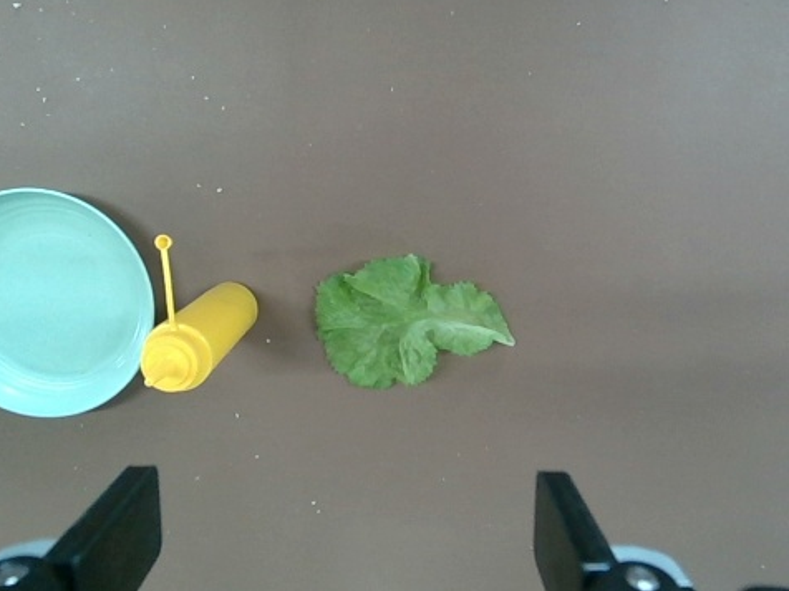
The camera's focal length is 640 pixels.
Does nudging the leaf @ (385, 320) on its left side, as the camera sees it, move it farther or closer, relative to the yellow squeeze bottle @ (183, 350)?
farther
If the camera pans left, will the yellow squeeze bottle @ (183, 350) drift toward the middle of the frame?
yes
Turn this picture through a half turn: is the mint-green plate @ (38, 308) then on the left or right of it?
right
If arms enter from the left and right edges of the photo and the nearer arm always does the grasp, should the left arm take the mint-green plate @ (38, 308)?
yes
